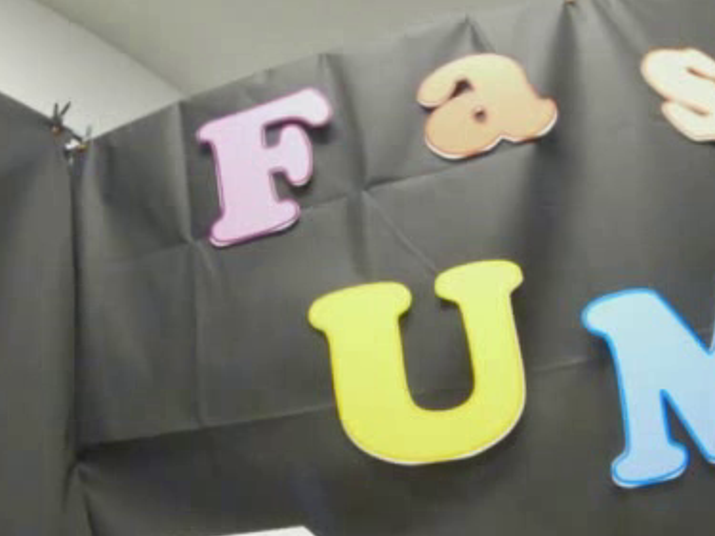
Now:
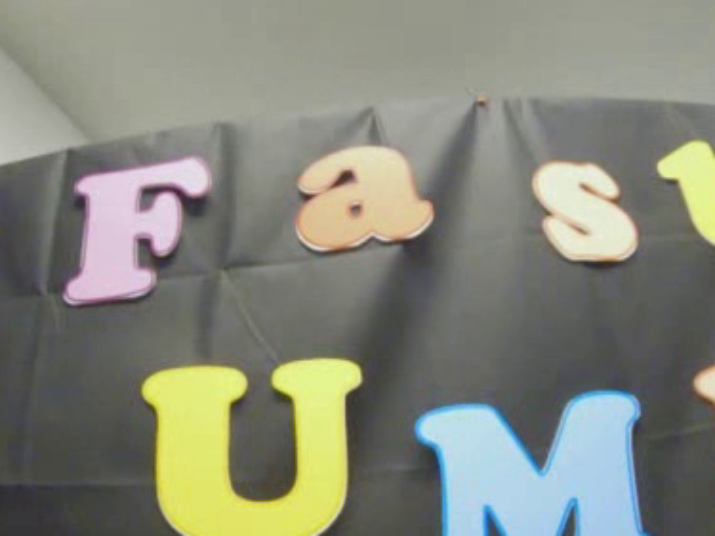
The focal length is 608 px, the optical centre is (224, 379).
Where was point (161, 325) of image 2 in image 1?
[314, 251]
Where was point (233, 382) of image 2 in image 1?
[397, 296]
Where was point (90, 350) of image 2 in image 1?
[248, 286]
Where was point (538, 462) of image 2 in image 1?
[705, 342]
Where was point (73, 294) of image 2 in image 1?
[219, 236]
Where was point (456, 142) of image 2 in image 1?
[558, 40]
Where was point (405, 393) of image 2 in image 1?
[566, 286]
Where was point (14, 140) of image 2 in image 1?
[118, 105]
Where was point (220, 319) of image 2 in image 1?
[371, 237]
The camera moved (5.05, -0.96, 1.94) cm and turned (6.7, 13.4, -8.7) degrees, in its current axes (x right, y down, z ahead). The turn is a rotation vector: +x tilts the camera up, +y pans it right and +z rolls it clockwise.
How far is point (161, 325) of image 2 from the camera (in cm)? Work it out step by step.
Same point in image 1: (314, 251)
Lens distortion: too large to triangulate
Depth by eye ≈ 105.2 cm
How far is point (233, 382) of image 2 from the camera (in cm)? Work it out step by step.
Same point in image 1: (397, 296)
Lens distortion: too large to triangulate
Depth by eye ≈ 95.9 cm
